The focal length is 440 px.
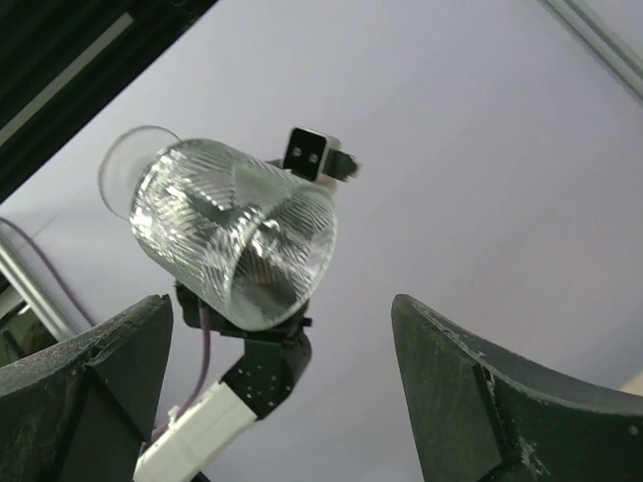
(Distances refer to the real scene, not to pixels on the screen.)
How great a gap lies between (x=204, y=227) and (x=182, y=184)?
0.100ft

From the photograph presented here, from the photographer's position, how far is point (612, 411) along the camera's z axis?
0.176 feet

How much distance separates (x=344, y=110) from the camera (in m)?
0.759

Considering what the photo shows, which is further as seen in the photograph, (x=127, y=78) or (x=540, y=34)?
(x=127, y=78)

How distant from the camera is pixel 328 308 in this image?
2.488ft

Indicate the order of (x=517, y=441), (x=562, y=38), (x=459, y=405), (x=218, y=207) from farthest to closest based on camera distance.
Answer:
(x=562, y=38) > (x=218, y=207) > (x=459, y=405) > (x=517, y=441)

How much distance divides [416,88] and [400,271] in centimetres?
31.4

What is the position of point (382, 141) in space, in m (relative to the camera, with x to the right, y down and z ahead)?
(0.103, -0.172, 0.758)

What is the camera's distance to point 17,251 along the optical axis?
2.506 ft

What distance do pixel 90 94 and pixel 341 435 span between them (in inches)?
91.91

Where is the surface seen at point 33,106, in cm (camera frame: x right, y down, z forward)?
(-146.1, -68.2, 209.1)

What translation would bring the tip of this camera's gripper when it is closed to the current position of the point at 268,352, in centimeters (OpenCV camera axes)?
(-3.3, 7.9, 23.9)

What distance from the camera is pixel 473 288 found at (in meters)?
0.755

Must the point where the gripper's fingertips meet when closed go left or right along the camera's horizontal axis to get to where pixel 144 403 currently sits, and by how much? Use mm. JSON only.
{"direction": "left", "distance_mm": 34}

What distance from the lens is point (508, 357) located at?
0.095 m

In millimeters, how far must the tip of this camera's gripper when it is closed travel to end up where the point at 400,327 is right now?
41

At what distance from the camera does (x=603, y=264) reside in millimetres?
752

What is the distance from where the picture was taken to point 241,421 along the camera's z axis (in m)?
0.415

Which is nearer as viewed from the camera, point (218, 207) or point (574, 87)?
point (218, 207)

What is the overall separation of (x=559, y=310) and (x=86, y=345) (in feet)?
2.639

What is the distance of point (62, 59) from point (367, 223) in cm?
200.2

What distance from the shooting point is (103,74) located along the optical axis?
2262 mm

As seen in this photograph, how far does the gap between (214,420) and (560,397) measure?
16.16 inches

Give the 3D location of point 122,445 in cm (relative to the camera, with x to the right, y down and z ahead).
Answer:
(-4.8, 4.9, 10.0)

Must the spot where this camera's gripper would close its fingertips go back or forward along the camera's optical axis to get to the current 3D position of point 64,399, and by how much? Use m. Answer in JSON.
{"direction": "back", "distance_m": 0.075}

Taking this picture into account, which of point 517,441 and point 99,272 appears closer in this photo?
point 517,441

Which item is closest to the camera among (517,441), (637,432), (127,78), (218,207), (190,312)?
(637,432)
